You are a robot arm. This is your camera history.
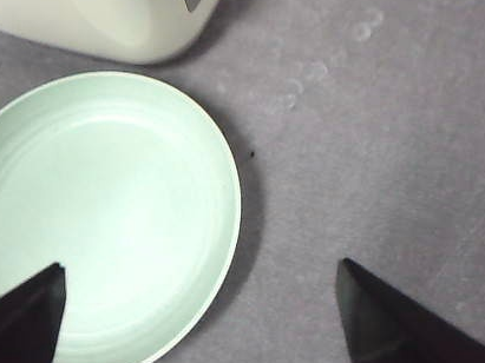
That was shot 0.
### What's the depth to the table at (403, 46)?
roughly 14.4 inches

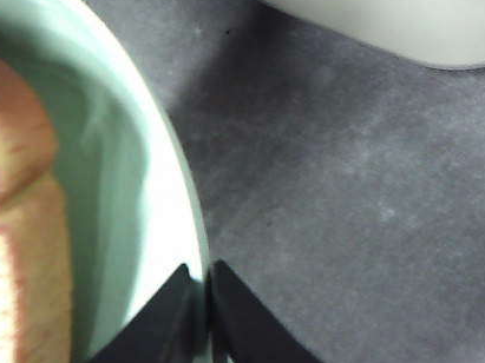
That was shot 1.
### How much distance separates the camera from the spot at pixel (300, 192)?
roughly 11.0 inches

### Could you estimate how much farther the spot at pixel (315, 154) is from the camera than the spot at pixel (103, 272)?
roughly 5.7 inches

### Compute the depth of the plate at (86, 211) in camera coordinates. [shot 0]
roughly 13.6 inches

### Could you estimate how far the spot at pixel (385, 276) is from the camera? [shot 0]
roughly 12.4 inches

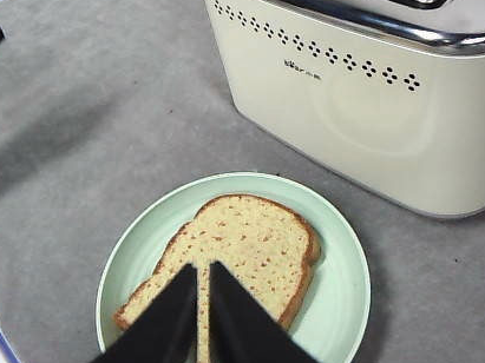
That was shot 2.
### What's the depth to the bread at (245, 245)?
roughly 15.9 inches

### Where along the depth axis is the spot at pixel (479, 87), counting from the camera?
roughly 11.6 inches

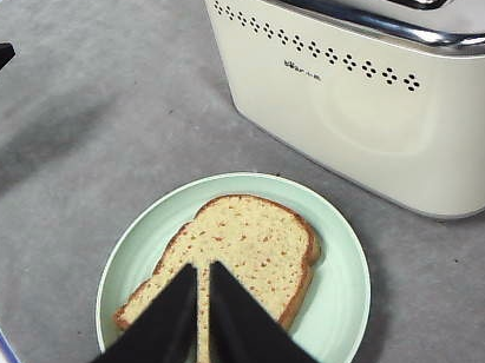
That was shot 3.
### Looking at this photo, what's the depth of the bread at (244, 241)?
roughly 16.0 inches

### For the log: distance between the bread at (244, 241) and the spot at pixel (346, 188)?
roughly 4.0 inches

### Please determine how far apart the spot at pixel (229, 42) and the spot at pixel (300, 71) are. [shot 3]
roughly 2.9 inches

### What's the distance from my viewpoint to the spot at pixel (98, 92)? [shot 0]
roughly 14.2 inches

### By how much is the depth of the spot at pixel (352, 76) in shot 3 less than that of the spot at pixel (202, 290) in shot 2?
2.2 inches

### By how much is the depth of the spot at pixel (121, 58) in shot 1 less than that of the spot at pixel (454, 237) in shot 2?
11.8 inches

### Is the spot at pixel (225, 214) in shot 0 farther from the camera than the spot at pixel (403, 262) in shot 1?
yes

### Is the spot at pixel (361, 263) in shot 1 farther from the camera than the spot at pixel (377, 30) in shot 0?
no

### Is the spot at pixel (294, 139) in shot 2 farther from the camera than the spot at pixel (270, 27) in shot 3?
yes

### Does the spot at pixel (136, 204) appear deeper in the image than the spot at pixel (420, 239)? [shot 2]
yes

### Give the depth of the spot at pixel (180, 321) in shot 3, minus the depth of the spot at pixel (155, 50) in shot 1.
-9.6 inches

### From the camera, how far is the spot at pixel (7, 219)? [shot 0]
roughly 13.6 inches

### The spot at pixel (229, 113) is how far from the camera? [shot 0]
roughly 14.3 inches

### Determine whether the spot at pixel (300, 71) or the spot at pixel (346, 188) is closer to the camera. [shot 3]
the spot at pixel (300, 71)

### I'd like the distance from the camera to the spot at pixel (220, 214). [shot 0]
roughly 12.9 inches

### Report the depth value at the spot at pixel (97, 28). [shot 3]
roughly 26.2 inches

